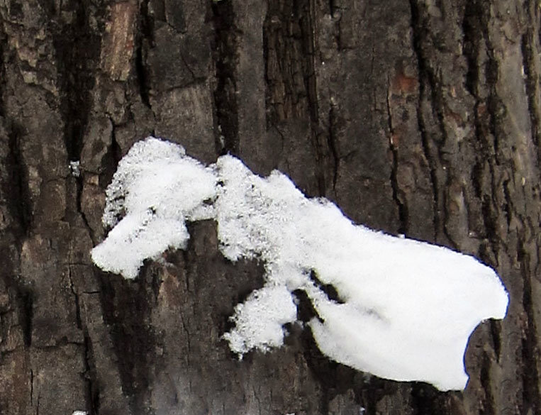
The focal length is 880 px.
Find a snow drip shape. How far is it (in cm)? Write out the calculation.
Location: (305, 253)
Edges: (109, 185), (469, 333)
Size in pixels = √((469 − 109)² + (333 − 185)²) = 389 px
Physical size ≈ 21.0 cm
Depth = focal length × physical size ÷ size in pixels = 880 × 21.0 ÷ 389 = 47.5 cm
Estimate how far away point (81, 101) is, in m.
0.469
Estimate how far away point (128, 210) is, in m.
0.472
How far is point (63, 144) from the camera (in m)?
0.469
